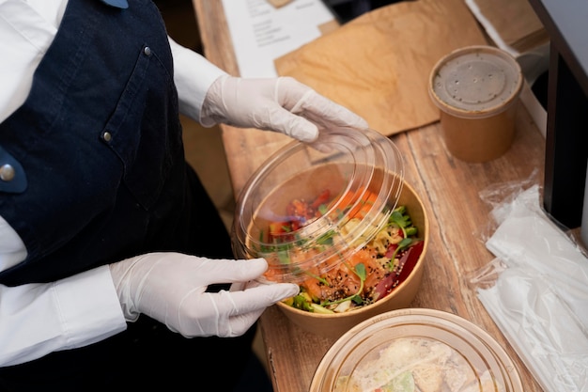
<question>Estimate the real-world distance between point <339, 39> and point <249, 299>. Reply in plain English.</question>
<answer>Point <339, 39> and point <249, 299> are 40.7 cm apart.</answer>
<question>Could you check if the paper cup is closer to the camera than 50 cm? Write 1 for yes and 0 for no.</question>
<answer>0</answer>
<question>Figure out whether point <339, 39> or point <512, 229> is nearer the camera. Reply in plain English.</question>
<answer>Of point <512, 229> and point <339, 39>, nearest the camera position is point <512, 229>.</answer>
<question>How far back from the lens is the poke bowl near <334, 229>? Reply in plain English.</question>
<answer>The picture puts the poke bowl near <334, 229> at a depth of 89.8 cm.</answer>
